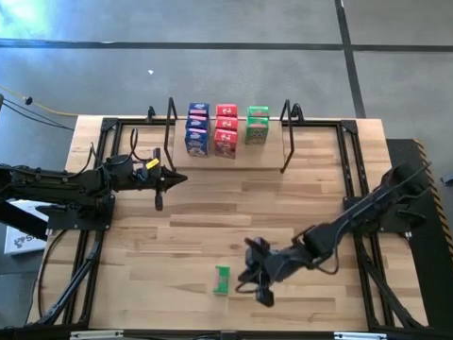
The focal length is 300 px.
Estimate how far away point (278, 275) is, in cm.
65.7
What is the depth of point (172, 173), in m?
0.891
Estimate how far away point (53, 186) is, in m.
0.769
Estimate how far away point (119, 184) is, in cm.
84.4
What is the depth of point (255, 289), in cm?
72.7
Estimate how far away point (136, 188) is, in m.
0.864
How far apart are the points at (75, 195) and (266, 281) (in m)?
0.598
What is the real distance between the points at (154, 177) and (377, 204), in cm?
54.7
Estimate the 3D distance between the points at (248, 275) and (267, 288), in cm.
7.4
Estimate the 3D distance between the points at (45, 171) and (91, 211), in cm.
20.4
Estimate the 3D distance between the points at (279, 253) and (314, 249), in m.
0.092
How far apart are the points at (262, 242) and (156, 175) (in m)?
0.343
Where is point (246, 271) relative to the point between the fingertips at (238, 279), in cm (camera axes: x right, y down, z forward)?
2.2, -2.8, -2.1
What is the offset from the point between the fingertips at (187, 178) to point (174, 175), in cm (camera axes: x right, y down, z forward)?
-3.7, -0.9, -1.7
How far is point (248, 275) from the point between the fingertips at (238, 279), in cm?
4.9
